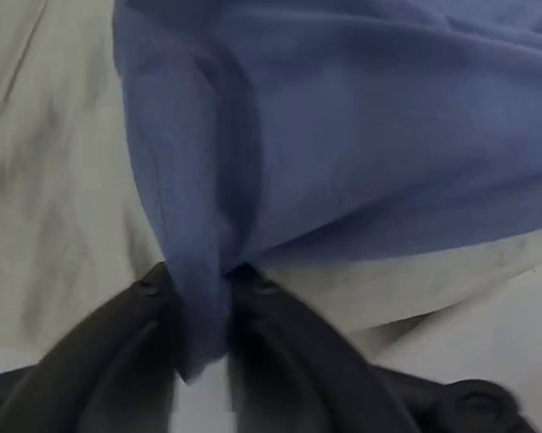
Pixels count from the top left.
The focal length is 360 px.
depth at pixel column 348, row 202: 6 inches
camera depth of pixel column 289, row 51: 6 inches
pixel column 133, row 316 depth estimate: 3 inches
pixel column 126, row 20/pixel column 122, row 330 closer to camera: pixel column 122, row 330
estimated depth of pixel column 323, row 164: 6 inches
